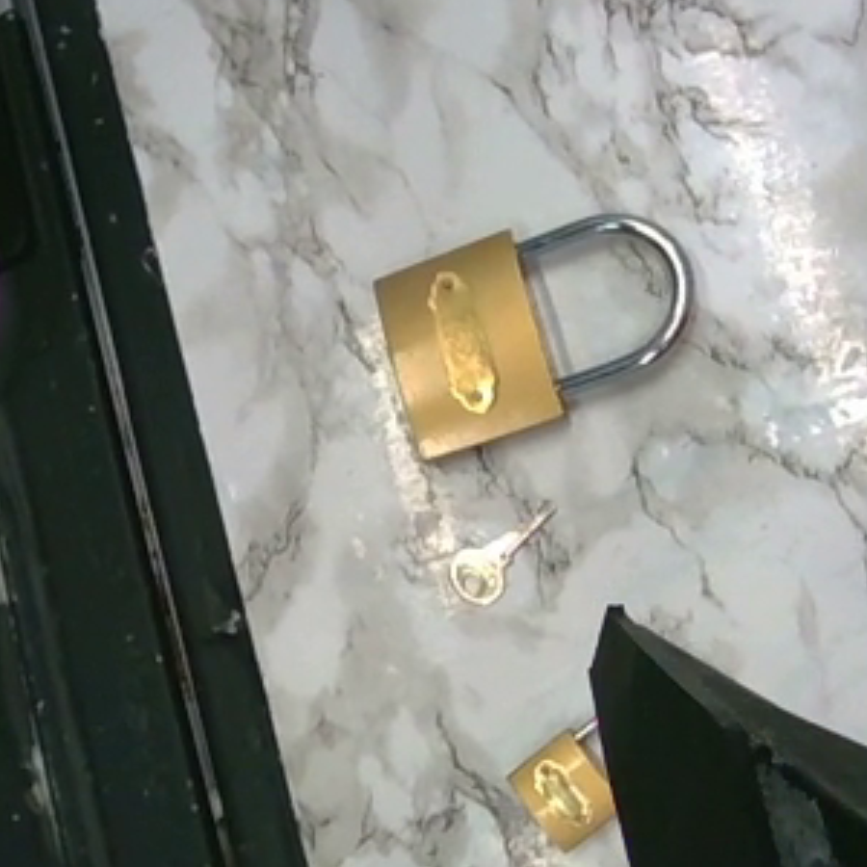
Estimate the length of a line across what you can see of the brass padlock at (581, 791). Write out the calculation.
Actual span ≈ 3.0 cm
Edges: (546, 744), (605, 822)
Span in pixels = sqrt((605 - 546)^2 + (822 - 744)^2) = 98 px
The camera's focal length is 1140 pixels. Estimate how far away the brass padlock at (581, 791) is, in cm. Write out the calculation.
Distance from the camera = focal length * actual span / span in pixels = 1140 * 3.0 / 98 = 34.9 cm
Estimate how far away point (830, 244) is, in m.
0.349
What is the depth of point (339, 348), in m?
0.410
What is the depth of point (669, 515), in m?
0.361
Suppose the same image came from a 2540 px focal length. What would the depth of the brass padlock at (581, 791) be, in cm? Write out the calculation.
Distance from the camera = focal length * actual span / span in pixels = 2540 * 3.0 / 98 = 77.8 cm
